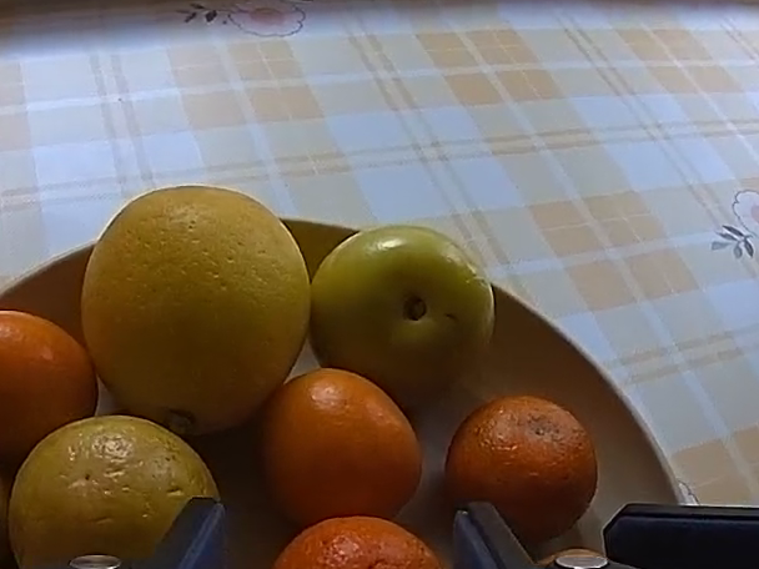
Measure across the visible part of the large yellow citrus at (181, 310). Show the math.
Physical size ≈ 5.3 cm
Edge pixels: (81, 310), (308, 310)
Size in pixels = 308 − 81 = 227 px
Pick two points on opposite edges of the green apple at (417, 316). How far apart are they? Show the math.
Physical size ≈ 4.6 cm
Edge pixels: (319, 268), (485, 349)
Size in pixels = √((485 − 319)² + (349 − 268)²) = 185 px
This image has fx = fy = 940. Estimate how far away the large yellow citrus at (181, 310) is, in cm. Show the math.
Distance from the camera = focal length × physical size ÷ size in pixels = 940 × 5.3 ÷ 227 = 21.9 cm
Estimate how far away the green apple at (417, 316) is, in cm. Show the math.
Distance from the camera = focal length × physical size ÷ size in pixels = 940 × 4.6 ÷ 185 = 23.4 cm
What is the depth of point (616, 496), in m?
0.23
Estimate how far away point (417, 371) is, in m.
0.23
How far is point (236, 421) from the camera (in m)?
0.22
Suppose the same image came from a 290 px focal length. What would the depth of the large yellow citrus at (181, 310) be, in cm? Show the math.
Distance from the camera = focal length × physical size ÷ size in pixels = 290 × 5.3 ÷ 227 = 6.8 cm
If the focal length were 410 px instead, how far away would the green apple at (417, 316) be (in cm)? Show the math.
Distance from the camera = focal length × physical size ÷ size in pixels = 410 × 4.6 ÷ 185 = 10.2 cm
